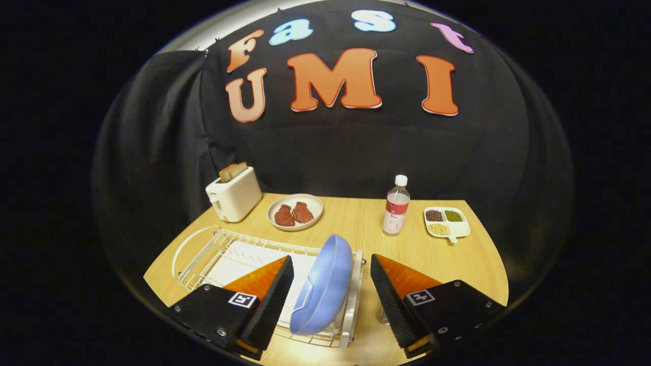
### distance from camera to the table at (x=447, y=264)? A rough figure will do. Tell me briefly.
Looks like 12 in.

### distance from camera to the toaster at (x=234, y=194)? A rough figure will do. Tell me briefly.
Looks like 20 in.

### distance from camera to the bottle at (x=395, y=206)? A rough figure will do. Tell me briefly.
Looks like 14 in.

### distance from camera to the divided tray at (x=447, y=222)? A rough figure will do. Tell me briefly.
Looks like 16 in.

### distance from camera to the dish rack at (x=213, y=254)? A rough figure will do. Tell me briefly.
Looks like 15 in.

